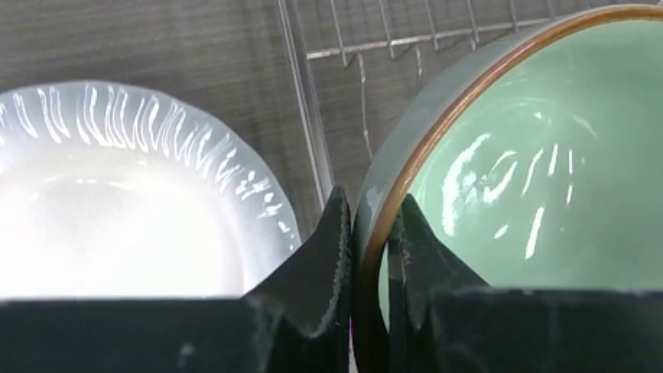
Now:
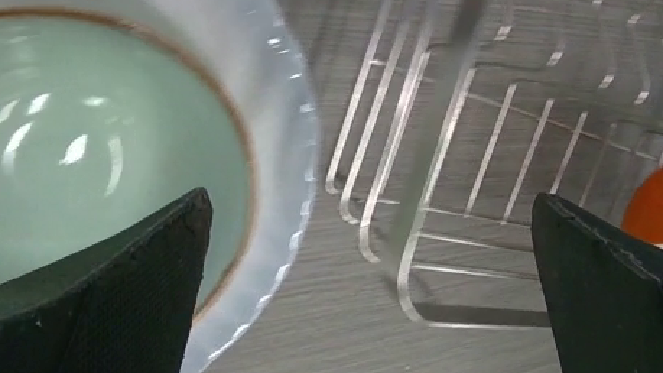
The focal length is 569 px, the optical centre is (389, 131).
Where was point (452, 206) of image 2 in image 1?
hidden
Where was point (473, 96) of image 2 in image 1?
hidden
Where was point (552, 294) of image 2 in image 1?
on the gripper
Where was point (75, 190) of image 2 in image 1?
hidden
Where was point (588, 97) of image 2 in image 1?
hidden
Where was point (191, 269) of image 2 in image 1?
on the gripper
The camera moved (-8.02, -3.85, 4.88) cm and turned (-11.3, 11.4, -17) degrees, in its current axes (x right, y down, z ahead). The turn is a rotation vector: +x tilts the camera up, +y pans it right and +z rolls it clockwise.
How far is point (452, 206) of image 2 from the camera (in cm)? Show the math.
In image 1: hidden, so can't triangulate
Depth by eye ≈ 33.5 cm
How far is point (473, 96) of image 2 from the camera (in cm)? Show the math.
In image 1: hidden, so can't triangulate
Depth by eye ≈ 32.3 cm
